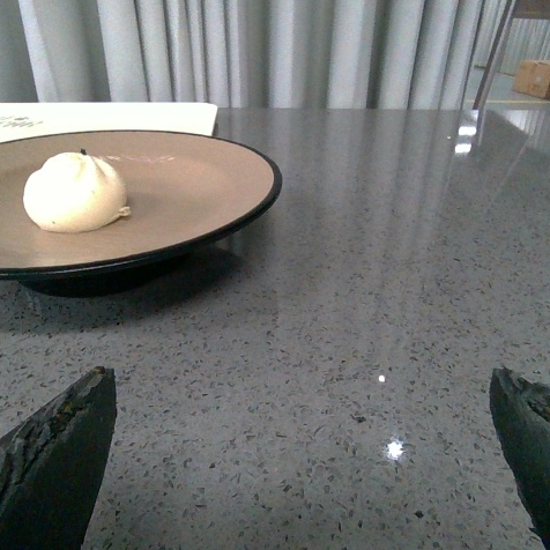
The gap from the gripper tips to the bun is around nineteen centimetres.
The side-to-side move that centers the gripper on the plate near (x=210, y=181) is four centimetres left.
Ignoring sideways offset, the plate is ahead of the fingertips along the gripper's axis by twenty-three centimetres.
